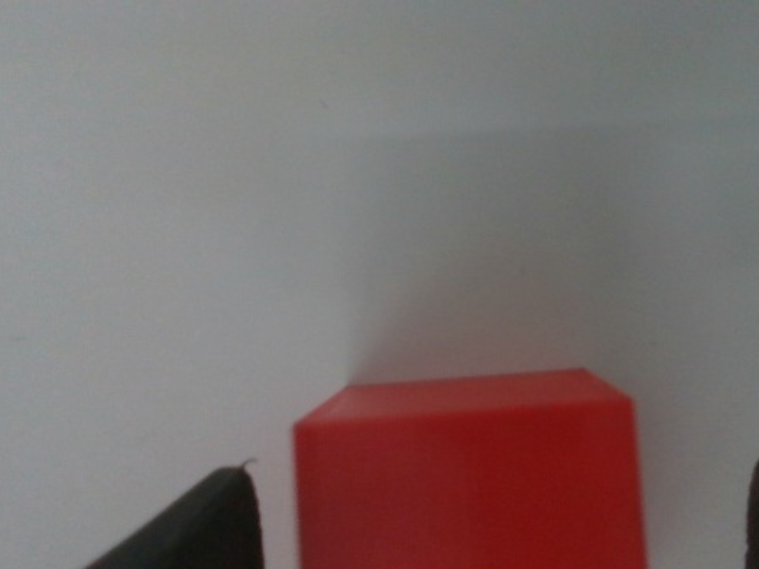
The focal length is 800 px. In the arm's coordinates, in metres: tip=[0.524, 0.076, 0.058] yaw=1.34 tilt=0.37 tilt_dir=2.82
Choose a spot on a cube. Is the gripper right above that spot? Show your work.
Cube: at (466, 513)
Going straight down, the gripper lands at: (507, 509)
Error right in the picture ≈ -0.006 m
Error up in the picture ≈ 0.000 m
Picture right, in the arm's axes = (cos(yaw), sin(yaw)) = (cos(1.34), sin(1.34)) = (0.229, 0.973)
Picture up, in the arm's axes = (-sin(yaw), cos(yaw)) = (-0.973, 0.229)
Move = error right · picture right + error up · picture up = -0.006 · (0.229, 0.973) + 0.000 · (-0.973, 0.229) = (-0.001, -0.006) m
Goal = tip + move = (0.524, 0.076) + (-0.001, -0.006) = (0.523, 0.070) m
Length of the move = √((-0.001)² + (-0.006)²) = 0.006 m
Lined up (within 0.02 m)? 0.006 < 0.02, so yes
